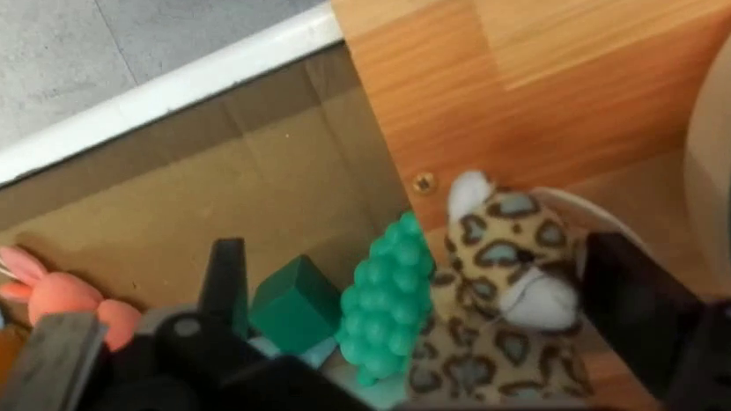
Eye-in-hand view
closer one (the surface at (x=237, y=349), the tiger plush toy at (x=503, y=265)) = surface at (x=237, y=349)
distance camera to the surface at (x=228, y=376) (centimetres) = 9
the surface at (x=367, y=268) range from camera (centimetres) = 28
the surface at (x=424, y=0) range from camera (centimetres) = 17
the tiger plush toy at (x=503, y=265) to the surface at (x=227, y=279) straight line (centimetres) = 7
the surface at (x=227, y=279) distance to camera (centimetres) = 13
